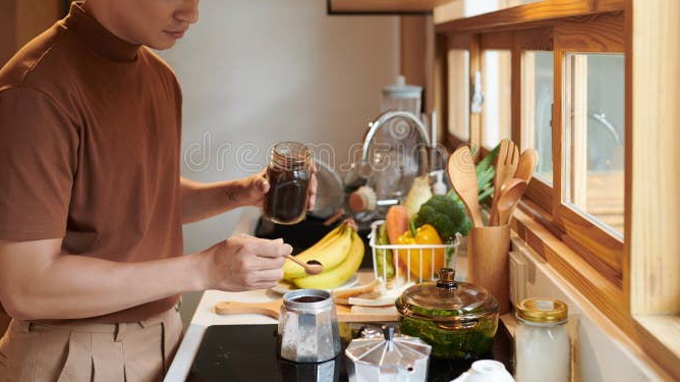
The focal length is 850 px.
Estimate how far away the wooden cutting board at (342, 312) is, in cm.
181.6
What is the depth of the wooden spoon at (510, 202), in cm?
170.3
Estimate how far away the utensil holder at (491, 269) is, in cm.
171.2
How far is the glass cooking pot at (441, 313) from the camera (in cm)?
143.7
